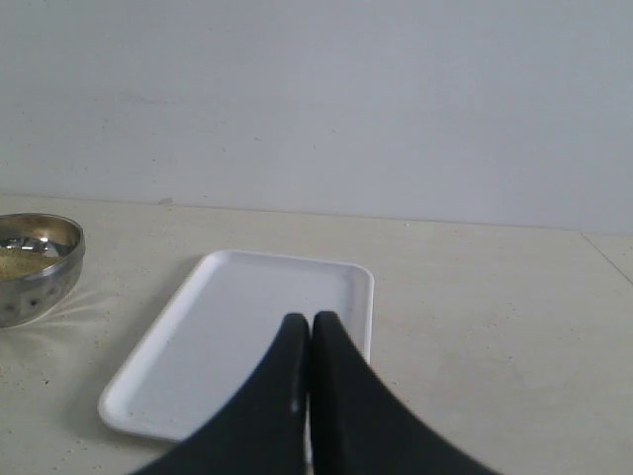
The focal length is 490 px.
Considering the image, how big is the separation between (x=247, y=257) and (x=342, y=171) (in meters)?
0.191

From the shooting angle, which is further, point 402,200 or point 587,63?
point 402,200

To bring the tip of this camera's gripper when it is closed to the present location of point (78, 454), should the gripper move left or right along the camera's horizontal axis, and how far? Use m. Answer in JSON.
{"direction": "left", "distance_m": 0.160}

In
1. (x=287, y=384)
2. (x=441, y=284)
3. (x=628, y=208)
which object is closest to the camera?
(x=287, y=384)

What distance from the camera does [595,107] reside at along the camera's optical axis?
2.015 ft

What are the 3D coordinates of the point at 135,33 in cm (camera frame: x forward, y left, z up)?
(60.4, 22.0, 22.6)

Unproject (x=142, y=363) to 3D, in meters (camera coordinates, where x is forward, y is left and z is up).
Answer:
(0.409, 0.143, -0.122)

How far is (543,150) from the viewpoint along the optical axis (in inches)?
25.40

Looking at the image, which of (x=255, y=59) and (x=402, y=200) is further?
(x=402, y=200)

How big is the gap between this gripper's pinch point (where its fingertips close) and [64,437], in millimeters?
312

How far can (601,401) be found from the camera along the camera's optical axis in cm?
40.4

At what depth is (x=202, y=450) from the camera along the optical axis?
0.064 meters

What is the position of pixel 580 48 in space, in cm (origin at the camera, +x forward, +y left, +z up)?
(58.2, -31.4, 19.8)

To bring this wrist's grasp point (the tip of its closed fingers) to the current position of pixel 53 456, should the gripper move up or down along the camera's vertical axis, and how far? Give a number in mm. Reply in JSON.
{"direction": "down", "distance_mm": 130}

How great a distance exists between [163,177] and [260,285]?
264 millimetres

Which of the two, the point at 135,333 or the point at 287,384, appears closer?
the point at 287,384

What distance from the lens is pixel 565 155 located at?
64.7 cm

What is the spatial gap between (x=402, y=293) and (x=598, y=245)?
31.9cm

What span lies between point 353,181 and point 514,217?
0.770ft

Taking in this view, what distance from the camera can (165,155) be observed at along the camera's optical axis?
0.680 metres

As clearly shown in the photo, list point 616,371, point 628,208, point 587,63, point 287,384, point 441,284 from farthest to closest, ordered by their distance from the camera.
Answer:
1. point 628,208
2. point 587,63
3. point 441,284
4. point 616,371
5. point 287,384

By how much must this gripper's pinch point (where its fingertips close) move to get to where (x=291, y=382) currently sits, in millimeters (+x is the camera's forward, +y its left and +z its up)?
(-36, 3, 4)

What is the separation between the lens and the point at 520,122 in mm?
629

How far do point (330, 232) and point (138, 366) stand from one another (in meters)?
0.321

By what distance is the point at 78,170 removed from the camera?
70.0cm

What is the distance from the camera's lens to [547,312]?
0.515 metres

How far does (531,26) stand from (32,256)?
1.965 feet
